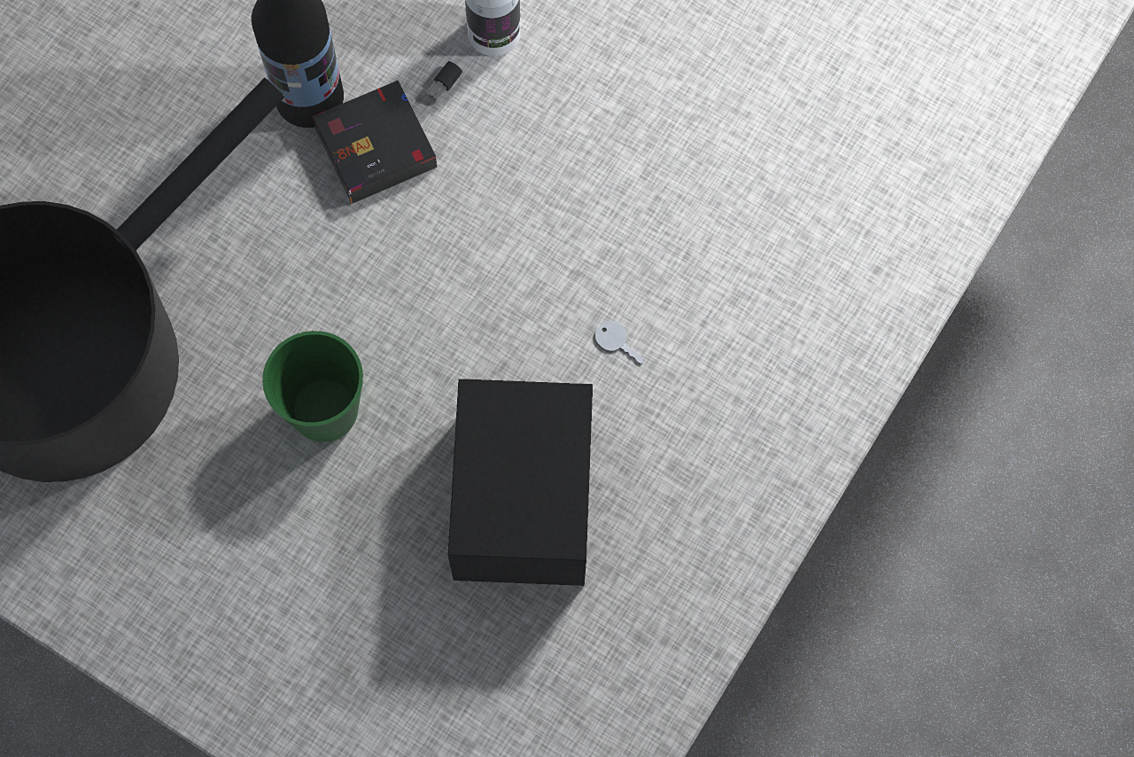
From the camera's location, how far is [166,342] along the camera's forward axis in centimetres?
151.8

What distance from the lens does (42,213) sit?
150.8cm

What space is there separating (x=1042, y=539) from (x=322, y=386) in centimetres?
109.5

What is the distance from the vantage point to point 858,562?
90.61 inches

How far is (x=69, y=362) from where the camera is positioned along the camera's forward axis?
61.79 inches

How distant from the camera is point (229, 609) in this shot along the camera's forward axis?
4.953 feet

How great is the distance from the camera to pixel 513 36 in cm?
164.9

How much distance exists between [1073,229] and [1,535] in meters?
1.468

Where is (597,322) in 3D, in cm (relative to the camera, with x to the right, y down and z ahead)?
(2.5, -4.7, 158.9)

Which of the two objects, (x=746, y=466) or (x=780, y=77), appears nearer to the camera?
(x=746, y=466)

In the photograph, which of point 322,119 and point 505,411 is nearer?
point 505,411

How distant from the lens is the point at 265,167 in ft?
5.351

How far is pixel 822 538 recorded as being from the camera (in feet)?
7.581

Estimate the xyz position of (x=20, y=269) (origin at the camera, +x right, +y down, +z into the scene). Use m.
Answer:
(-0.457, -0.091, 1.593)

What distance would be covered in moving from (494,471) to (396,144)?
322mm

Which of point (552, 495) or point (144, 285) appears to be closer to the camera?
point (552, 495)

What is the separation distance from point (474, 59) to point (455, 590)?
472 millimetres
